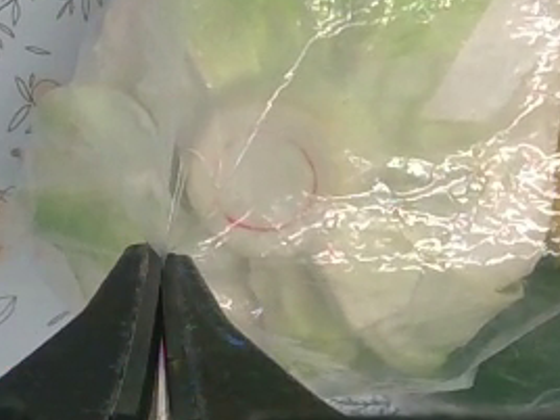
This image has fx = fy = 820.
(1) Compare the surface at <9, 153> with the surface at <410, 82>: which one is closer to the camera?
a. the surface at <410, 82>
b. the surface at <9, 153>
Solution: a
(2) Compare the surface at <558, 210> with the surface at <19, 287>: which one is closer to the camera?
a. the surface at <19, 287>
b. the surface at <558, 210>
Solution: b
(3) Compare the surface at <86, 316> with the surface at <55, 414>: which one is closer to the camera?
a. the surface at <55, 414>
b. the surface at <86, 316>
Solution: a
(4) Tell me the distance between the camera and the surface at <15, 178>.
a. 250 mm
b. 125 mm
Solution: a
